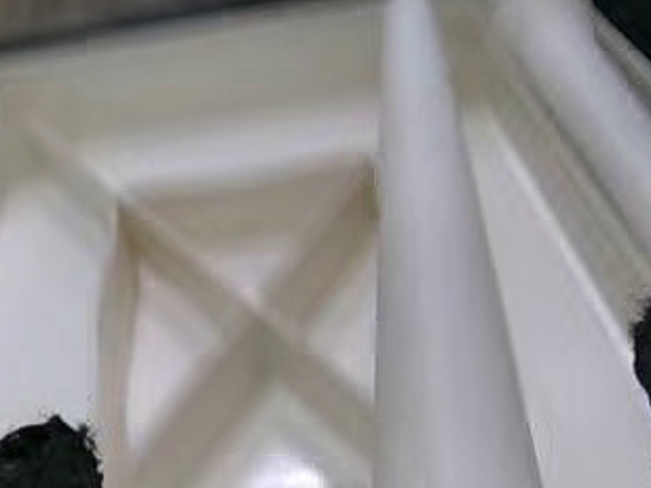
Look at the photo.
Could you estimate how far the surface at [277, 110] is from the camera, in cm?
Looks like 39.5cm.
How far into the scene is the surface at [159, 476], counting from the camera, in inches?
The depth is 8.6in.
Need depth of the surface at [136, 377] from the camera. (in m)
Somewhere near 0.261m.
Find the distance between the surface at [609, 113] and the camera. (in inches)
Around 12.0in.
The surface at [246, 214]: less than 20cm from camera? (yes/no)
No.
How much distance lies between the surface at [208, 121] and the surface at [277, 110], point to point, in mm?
Somewhere around 32mm.
